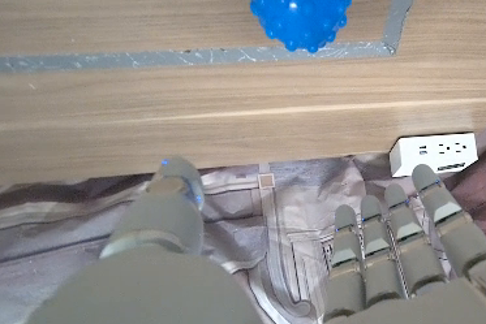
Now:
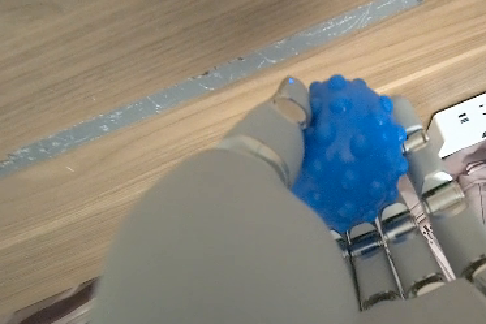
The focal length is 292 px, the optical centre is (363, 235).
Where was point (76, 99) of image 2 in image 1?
[54, 35]
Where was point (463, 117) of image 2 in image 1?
[422, 149]
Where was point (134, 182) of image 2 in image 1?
[96, 114]
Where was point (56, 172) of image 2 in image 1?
[17, 85]
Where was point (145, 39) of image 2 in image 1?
[135, 11]
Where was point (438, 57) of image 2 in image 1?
[406, 97]
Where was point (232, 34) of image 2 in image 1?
[218, 30]
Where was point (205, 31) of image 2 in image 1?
[193, 22]
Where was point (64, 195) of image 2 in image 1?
[19, 106]
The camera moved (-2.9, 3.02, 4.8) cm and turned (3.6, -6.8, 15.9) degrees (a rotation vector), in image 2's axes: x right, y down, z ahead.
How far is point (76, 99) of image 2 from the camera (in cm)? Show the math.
In image 1: (54, 35)
Lens distortion: small, but non-square pixels can throw off triangulation
Depth by eye: about 20.8 cm
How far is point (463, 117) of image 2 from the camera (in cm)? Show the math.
In image 1: (422, 149)
Lens distortion: small, but non-square pixels can throw off triangulation
Depth by eye: about 44.2 cm
